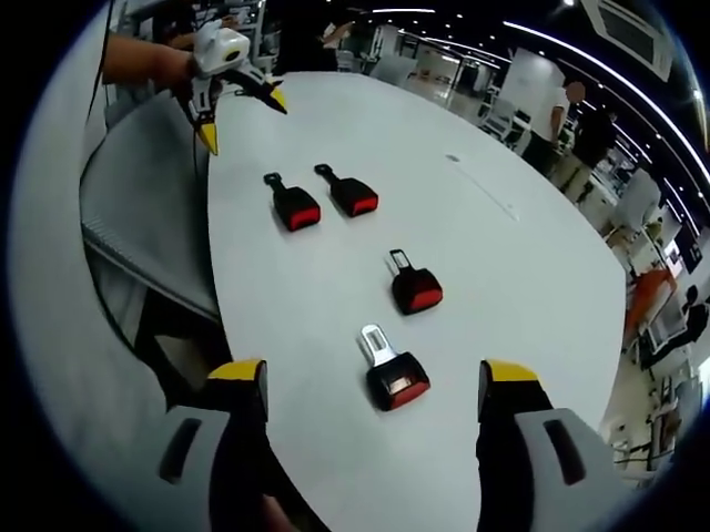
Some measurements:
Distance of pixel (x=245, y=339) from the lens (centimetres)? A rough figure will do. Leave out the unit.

22

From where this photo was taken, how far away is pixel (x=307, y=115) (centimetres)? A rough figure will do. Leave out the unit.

65

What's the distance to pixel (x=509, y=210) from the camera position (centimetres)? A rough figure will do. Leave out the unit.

55

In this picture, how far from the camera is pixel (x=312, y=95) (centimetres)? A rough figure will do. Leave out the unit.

83

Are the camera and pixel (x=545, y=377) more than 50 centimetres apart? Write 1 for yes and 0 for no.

0

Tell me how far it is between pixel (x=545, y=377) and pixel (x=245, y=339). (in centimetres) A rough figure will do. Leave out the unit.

42

